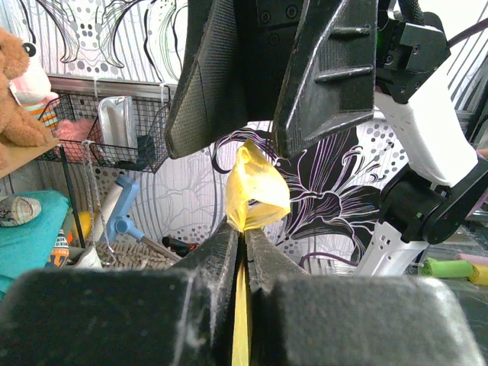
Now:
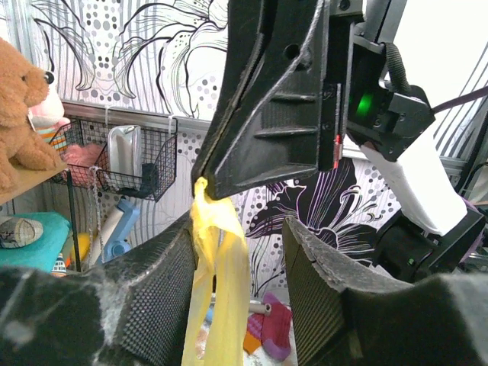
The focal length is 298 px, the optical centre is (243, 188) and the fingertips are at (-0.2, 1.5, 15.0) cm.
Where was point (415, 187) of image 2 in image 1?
[425, 135]
